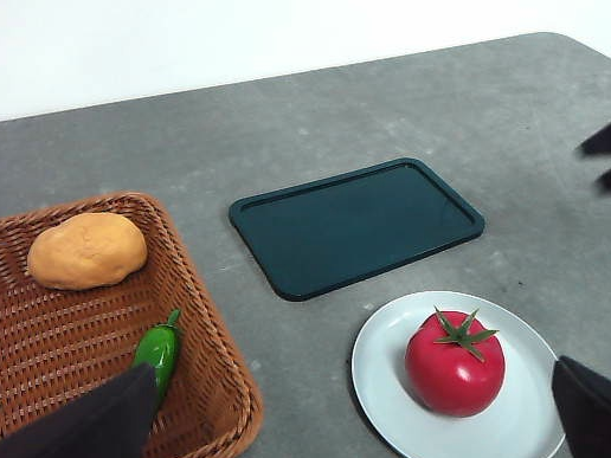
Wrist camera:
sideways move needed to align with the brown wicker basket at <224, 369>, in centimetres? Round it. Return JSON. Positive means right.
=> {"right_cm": -10}
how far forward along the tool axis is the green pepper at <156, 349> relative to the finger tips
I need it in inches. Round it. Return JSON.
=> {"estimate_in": 10}
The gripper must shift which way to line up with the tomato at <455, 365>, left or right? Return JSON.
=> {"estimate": "right"}
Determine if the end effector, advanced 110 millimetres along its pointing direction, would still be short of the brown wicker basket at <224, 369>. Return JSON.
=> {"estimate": true}
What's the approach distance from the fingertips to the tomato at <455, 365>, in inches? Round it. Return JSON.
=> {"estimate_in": 10}
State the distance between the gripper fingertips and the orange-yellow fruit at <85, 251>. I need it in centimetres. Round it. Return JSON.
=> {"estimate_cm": 40}
